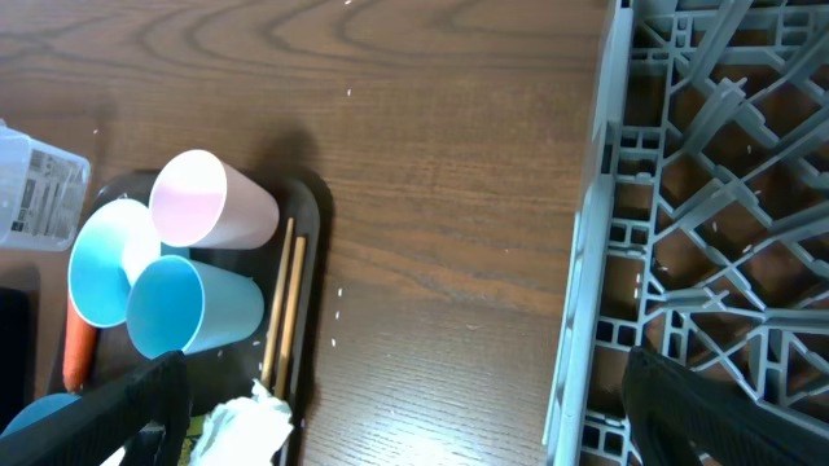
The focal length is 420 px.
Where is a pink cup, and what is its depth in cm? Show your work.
Pixel: (200, 224)
Edge pixels: (212, 246), (215, 157)
Size in pixels = √((215 − 212)² + (246 − 157)²) = 89 px
Actual size ≈ 6.9 cm
Depth = focal length × actual size / size in pixels = 420 × 6.9 / 89 = 32.6 cm
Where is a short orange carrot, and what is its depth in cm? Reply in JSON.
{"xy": [82, 334], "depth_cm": 42.5}
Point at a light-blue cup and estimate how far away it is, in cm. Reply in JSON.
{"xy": [220, 304], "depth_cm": 31.9}
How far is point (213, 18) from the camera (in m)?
0.480
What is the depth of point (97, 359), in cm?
43.5
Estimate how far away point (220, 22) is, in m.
0.474
